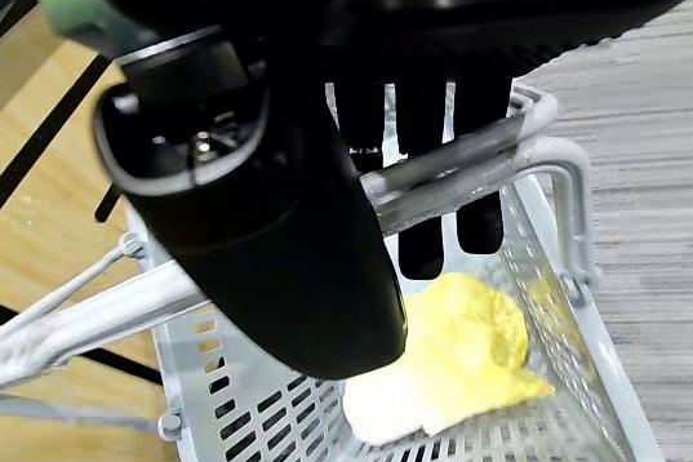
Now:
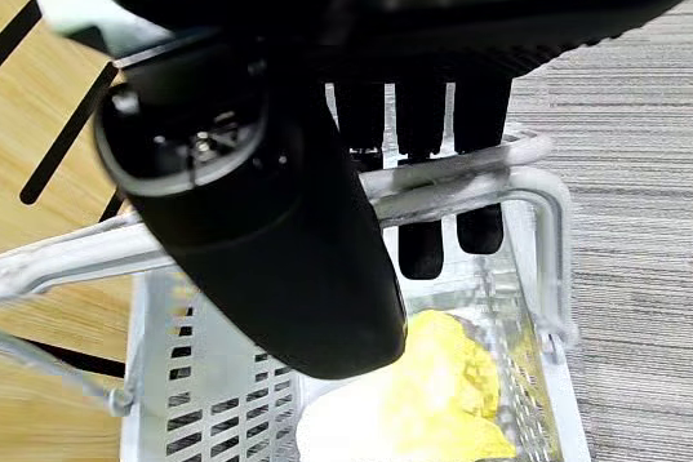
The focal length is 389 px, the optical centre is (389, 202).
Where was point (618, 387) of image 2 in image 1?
[642, 364]
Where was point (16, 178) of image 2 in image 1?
[89, 200]
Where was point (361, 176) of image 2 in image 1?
on the gripper
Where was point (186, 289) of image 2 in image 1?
hidden
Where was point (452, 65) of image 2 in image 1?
on the gripper
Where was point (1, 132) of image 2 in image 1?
[81, 160]
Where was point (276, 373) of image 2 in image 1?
hidden
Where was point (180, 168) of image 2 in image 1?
on the gripper
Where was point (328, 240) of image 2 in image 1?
on the gripper
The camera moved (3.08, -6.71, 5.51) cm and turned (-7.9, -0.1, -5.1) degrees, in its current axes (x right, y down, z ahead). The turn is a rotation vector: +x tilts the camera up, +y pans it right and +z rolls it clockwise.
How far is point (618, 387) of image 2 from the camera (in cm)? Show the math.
In image 1: (642, 364)
Lens distortion: small
With the camera's turn undone = (642, 364) rotated by (7.9, 0.1, 5.1) degrees = (618, 325)
Parallax in y = 325 - 387 = -62 px
Pixels from centre = 325 - 202 = 123 px
Depth = (focal length × move down - pixels from centre × move ahead) / parallax = (389 × (-6.71) - 123 × 5.51) / (-62) = (-2610.19 - 677.73) / (-62) = -3287.92 / (-62) = 53.0 cm
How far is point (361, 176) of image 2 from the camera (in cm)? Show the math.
In image 1: it moves with the camera, so can't triangulate
Depth by eye ≈ 9.9 cm
